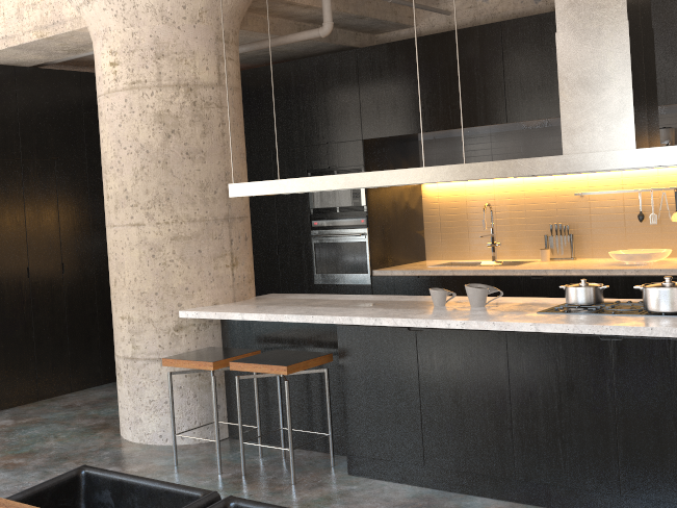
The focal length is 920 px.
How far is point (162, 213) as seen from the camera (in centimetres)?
635

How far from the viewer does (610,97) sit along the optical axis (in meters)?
4.72

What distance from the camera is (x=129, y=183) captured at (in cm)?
640

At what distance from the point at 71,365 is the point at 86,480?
215 inches

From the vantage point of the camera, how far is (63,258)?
27.8ft

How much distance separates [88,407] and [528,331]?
4454 mm

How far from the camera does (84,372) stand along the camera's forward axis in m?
8.64

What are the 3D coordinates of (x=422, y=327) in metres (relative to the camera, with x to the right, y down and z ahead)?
(0.47, 0.41, 5.19)

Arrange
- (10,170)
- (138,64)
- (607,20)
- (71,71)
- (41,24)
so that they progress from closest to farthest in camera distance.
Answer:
(607,20) → (138,64) → (41,24) → (10,170) → (71,71)

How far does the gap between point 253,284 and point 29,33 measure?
262 cm

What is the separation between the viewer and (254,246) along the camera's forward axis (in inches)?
373

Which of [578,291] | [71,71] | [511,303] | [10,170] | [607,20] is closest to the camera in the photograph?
[607,20]

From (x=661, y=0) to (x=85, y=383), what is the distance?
5962mm

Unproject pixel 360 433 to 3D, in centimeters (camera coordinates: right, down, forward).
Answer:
(12, 105, 546)

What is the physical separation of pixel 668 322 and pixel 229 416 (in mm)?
3198

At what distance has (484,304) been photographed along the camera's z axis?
18.0 ft

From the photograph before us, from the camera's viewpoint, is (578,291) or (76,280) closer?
(578,291)

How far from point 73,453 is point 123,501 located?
11.2ft

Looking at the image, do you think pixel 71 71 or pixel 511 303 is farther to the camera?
pixel 71 71

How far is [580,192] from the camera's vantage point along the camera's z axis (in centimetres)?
846

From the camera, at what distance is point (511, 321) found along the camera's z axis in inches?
192

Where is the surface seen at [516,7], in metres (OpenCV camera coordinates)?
(1.66, -2.31, 8.66)
